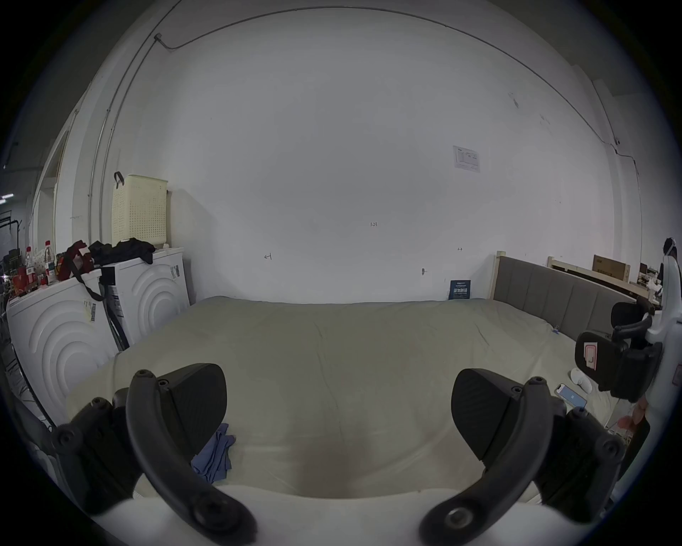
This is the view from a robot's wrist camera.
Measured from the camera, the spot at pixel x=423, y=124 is 101 centimeters away.
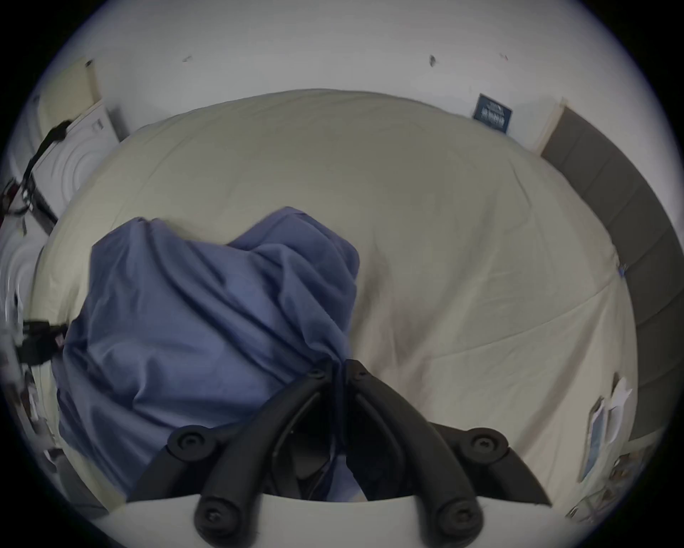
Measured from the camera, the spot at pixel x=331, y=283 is 14 centimeters away.
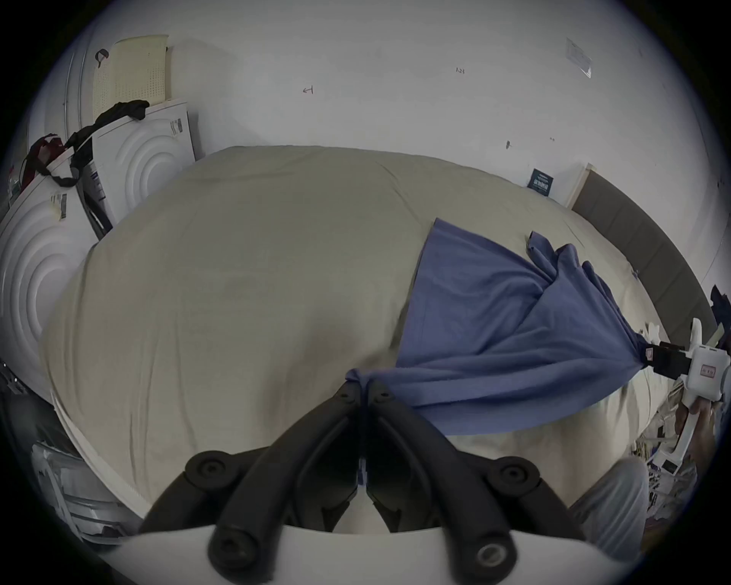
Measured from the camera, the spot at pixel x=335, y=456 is 7 centimeters away.
